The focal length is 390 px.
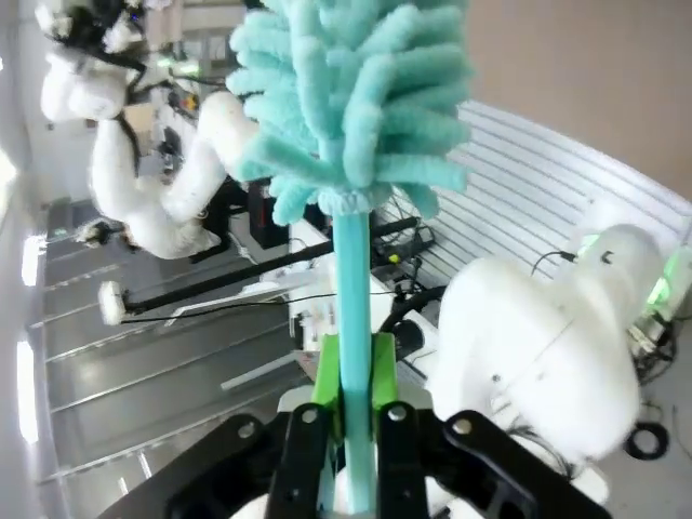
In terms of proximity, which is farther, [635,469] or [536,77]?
[635,469]

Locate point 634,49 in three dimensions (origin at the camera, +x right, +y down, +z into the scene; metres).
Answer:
(0.357, -0.270, 0.329)

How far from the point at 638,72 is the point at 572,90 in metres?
0.103

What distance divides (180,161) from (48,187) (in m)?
4.411

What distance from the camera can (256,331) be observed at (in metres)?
3.588

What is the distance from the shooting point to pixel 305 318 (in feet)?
4.668

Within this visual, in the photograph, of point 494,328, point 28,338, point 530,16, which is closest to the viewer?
point 494,328

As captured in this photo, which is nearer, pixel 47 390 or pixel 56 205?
pixel 47 390

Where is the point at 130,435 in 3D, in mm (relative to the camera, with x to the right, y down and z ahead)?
(-1677, 1306, 2530)

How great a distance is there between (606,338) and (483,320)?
0.130 m

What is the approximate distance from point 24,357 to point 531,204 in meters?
3.860

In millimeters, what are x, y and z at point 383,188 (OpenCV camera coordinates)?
(10, -22, 104)

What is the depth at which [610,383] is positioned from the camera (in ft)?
0.954

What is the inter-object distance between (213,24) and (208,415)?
3.254 m

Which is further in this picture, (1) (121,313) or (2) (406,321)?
(2) (406,321)

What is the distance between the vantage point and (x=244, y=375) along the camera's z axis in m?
3.162

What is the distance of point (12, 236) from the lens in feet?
10.427

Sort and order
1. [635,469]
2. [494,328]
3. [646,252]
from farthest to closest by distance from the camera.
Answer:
1. [635,469]
2. [646,252]
3. [494,328]

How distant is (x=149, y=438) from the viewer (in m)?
2.552

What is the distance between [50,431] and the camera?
7.417ft

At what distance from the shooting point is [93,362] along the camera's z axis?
2977mm

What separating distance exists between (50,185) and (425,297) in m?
6.587

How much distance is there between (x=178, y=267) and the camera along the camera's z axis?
167.54 inches
